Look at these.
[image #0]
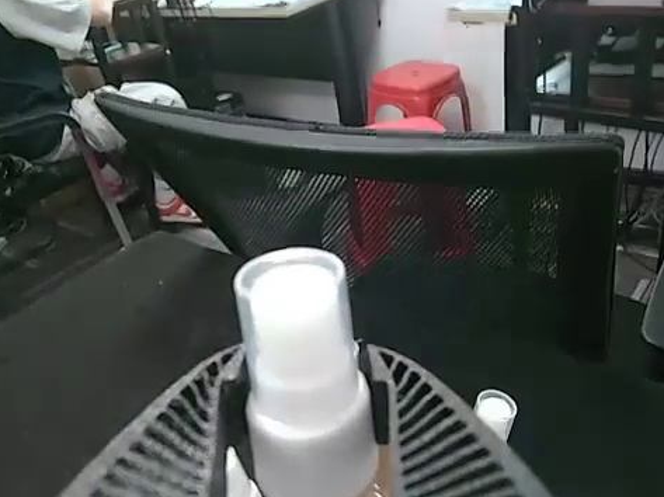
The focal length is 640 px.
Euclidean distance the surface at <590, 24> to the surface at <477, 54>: 3.1 feet
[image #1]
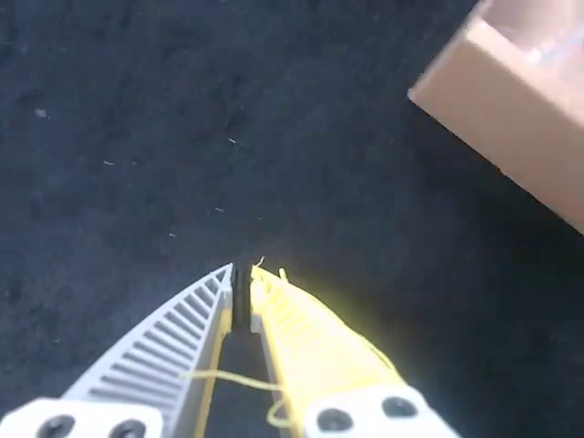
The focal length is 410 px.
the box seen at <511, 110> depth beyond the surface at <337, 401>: 0.2 feet
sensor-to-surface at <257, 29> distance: 0.6 feet
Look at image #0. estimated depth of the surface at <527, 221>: 1.4 feet
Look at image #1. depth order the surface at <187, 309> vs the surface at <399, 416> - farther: the surface at <187, 309>
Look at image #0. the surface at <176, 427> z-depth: 0.3 feet
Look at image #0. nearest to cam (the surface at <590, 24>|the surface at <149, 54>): the surface at <590, 24>
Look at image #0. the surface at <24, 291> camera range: 5.8 feet
